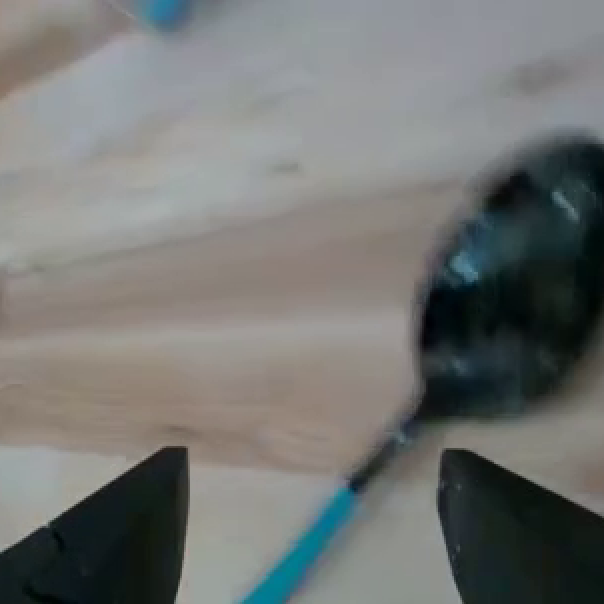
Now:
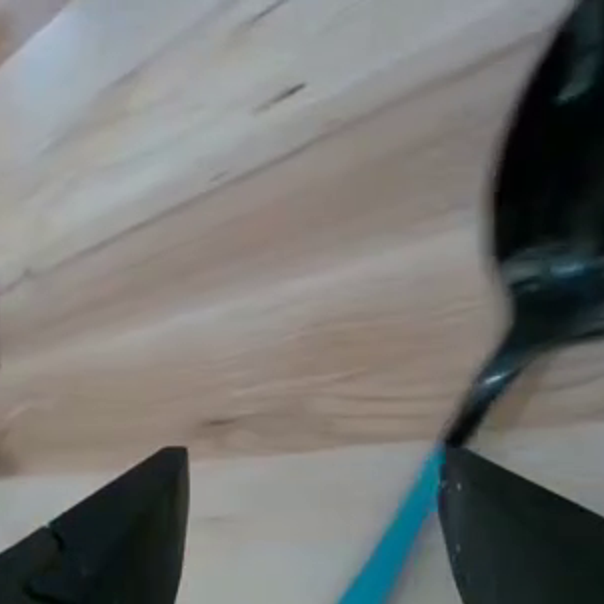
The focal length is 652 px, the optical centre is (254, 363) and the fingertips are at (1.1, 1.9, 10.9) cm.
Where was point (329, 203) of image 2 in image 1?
[301, 267]
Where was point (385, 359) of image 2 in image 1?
[320, 405]
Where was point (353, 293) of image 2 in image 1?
[306, 346]
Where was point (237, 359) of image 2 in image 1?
[204, 380]
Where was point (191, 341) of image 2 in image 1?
[169, 356]
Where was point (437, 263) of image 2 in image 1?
[374, 338]
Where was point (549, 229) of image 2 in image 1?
[454, 332]
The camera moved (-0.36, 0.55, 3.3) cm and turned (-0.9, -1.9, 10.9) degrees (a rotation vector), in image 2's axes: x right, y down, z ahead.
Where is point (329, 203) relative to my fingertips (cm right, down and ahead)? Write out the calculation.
Same point in image 1: (301, 267)
Lens distortion: small
With the camera's turn undone = (301, 267) rotated by (0.9, 1.9, -10.9) degrees = (303, 247)
Shift in y = 247 - 203 = 44 px
Pixels from centre = 247 - 363 = -116 px
Depth = (focal length · move down - pixels from centre · move ahead) / shift = (652 · 0.55 - (-116) · 3.3) / 44 = (358.6 - (-382.8)) / 44 = 741.4 / 44 = 16.8 cm
Right of the camera = (x - centre x) · depth / focal length = (329 - 254) · 16.8 / 652 = 1.9 cm
Down from the camera = (y - centre y) · depth / focal length = (203 - 363) · 16.8 / 652 = -4.1 cm
Offset = (right, down, depth) - fingertips = (1.9, -4.1, 16.8) - (1.1, 1.9, 10.9) = (0.8, -6.0, 5.9) cm
Between the fingers? no
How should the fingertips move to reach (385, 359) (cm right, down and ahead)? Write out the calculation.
Same point in image 1: (320, 405)
Lens distortion: small
With the camera's turn undone = (320, 405) rotated by (0.9, 1.9, -10.9) degrees = (348, 380)
Shift in x = 348 - 385 = -37 px
Pixels from centre = 348 - 254 = 94 px
Depth = (focal length · move right - pixels from centre · move ahead) / shift = (652 · (-0.36) - 94 · 3.3) / (-37) = (-234.72 - 310.2) / (-37) = -544.92 / (-37) = 14.7 cm
Right of the camera = (x - centre x) · depth / focal length = (385 - 254) · 14.7 / 652 = 3.0 cm
Down from the camera = (y - centre y) · depth / focal length = (359 - 363) · 14.7 / 652 = -0.1 cm
Offset = (right, down, depth) - fingertips = (3.0, -0.1, 14.7) - (1.1, 1.9, 10.9) = (1.9, -2.0, 3.8) cm
Between the fingers? no
